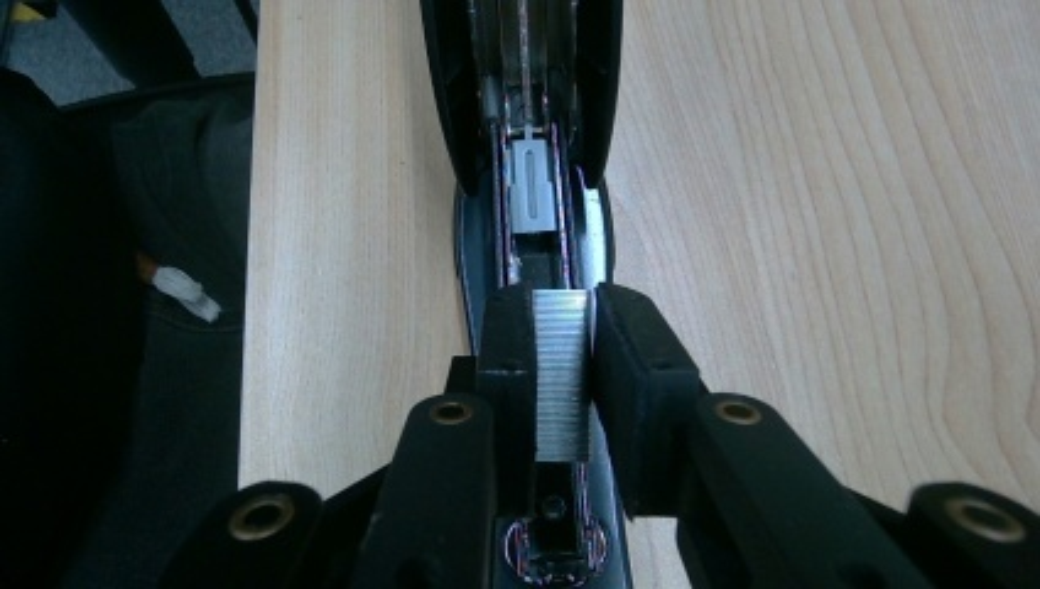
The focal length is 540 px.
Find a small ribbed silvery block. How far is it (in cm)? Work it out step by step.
Location: (560, 305)
Endpoints: (560, 290), (560, 460)
Apparent span = 460 - 290 = 170 px
Actual span ≈ 3.2 cm
Distance = focal length * actual span / apparent span = 540 * 3.2 / 170 = 10.2 cm
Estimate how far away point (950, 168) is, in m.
0.19
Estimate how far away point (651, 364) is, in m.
0.07
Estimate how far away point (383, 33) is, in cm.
21.8
